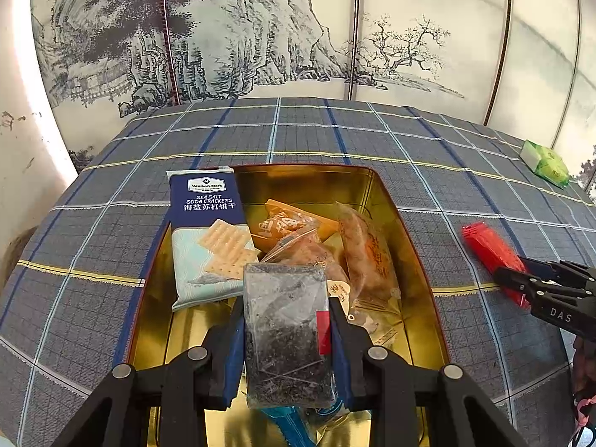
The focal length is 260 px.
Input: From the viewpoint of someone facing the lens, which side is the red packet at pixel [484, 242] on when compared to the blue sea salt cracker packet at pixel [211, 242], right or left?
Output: left
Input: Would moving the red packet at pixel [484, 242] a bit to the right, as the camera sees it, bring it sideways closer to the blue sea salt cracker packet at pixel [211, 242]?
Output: no
